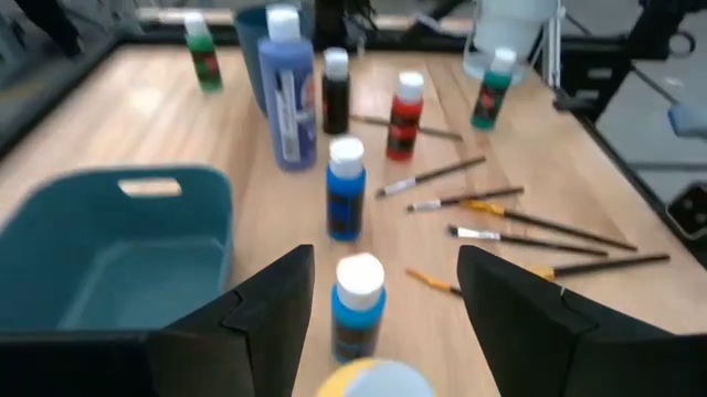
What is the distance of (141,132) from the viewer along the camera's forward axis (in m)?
0.447

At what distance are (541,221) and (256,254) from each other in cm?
28.6

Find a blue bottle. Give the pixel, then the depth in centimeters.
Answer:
(359, 300), 19.6 centimeters

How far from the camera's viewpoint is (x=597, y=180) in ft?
1.388

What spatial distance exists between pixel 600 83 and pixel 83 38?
10.377 feet

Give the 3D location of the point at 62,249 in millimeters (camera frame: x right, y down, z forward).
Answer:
(-229, 38, 275)

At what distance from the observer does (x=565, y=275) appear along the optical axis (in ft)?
1.064

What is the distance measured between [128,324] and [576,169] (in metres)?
0.493

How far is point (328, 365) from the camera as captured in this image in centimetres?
25.9

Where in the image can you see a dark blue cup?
(253, 44)

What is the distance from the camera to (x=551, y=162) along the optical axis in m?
0.443

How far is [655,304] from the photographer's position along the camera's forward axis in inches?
12.12

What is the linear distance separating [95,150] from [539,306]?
49.8 centimetres

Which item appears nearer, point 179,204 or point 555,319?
point 555,319

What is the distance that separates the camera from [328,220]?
328 millimetres

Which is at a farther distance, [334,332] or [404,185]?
[404,185]

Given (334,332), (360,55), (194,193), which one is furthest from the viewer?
(360,55)

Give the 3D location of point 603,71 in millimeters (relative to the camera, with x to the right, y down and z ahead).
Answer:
(475, -251, 680)

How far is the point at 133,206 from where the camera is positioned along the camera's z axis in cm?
29.3
